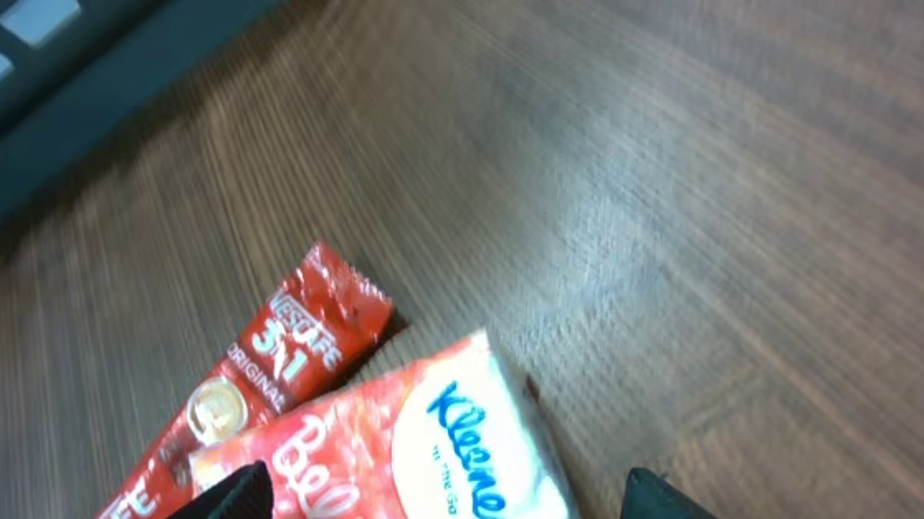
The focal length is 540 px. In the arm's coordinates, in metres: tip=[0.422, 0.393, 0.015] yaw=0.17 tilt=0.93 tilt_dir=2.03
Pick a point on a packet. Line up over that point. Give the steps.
Packet: pixel (316, 328)
Spot straight below the gripper: (445, 492)
Error right in the image ≈ -0.045 m
Error up in the image ≈ 0.044 m
Image right, in the arm's axes = (cos(yaw), sin(yaw)) = (cos(0.17), sin(0.17)) = (0.986, 0.169)
Image up, in the arm's axes = (-sin(yaw), cos(yaw)) = (-0.169, 0.986)
Move = error right × image right + error up × image up = -0.045 × (0.986, 0.169) + 0.044 × (-0.169, 0.986) = (-0.052, 0.036) m
New position = tip + move = (0.422, 0.393) + (-0.052, 0.036) = (0.370, 0.429) m
Distance to move = √((-0.052)² + 0.036²) = 0.063 m
Lined up before the move (within 0.02 m)? 0.063 ≥ 0.02, so no
